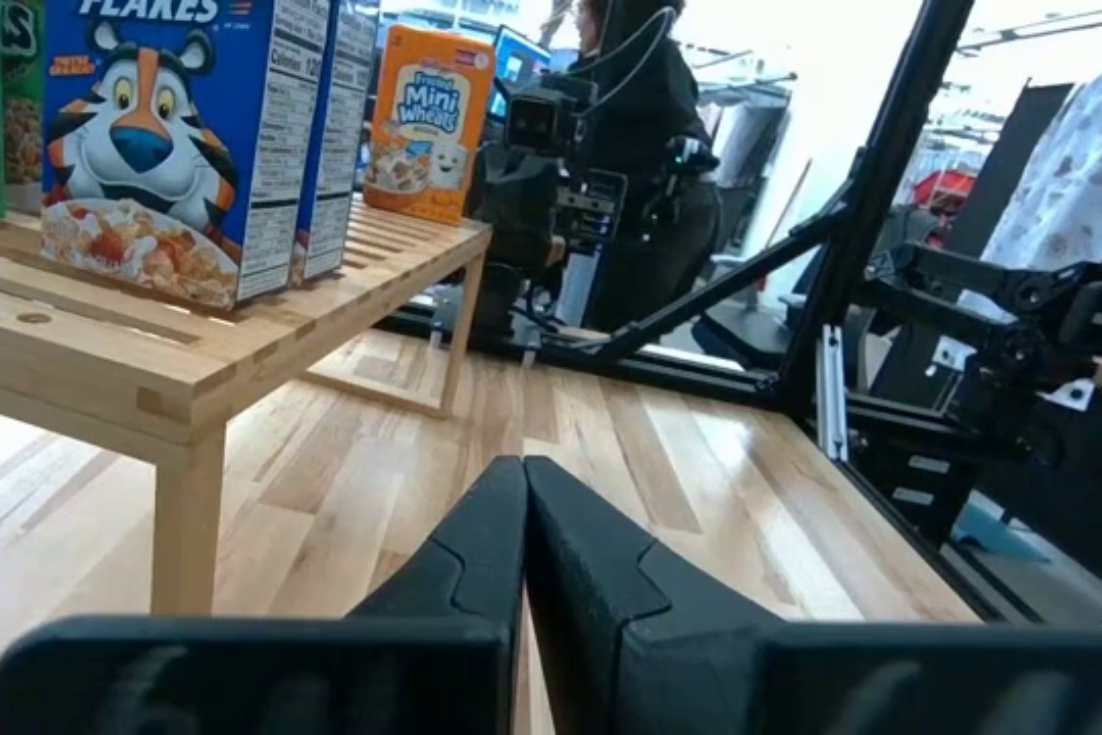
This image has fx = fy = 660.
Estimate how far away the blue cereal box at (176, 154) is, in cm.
20.6
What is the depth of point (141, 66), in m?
0.197
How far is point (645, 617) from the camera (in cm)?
5.8
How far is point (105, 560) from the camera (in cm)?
33.8
